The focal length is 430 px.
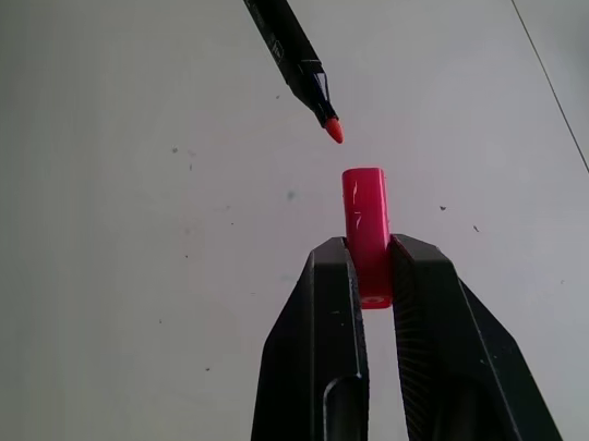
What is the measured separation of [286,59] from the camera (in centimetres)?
11.9

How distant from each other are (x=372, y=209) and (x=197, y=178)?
0.348 ft

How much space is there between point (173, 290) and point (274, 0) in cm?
10.6

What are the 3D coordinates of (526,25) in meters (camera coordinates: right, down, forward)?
(0.174, -0.146, 0.320)

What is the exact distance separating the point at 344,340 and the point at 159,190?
0.446 ft

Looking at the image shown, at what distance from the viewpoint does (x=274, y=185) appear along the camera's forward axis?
195mm

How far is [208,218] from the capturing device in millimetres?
181

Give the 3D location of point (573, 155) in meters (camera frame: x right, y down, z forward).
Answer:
(0.177, -0.042, 0.269)

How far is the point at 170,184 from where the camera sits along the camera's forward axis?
0.183 metres

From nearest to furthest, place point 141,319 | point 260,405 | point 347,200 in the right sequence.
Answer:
point 260,405
point 347,200
point 141,319

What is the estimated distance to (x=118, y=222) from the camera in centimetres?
16.9

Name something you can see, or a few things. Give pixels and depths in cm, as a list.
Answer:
- cap (365, 218): 10.0 cm
- marker (289, 52): 11.9 cm

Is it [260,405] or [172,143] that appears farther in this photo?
[172,143]

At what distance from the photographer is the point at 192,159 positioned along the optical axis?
7.49 inches

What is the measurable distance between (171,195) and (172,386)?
0.076 meters

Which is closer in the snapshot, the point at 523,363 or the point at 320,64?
the point at 523,363

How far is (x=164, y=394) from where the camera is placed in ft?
0.479

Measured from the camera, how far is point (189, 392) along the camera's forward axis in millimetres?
148
